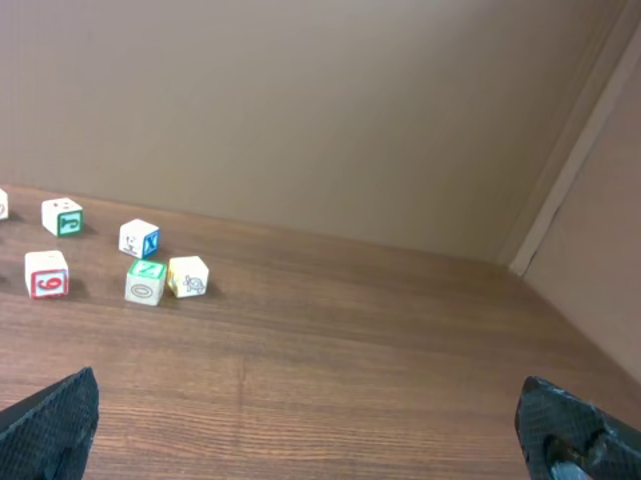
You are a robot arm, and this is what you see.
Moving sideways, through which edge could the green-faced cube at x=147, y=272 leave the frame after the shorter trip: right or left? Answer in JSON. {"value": "left"}
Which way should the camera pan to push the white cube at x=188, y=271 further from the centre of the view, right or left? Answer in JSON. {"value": "right"}
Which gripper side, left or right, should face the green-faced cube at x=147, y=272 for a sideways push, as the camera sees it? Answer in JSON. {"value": "left"}
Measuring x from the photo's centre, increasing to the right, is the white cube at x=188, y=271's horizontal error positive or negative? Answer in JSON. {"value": "negative"}
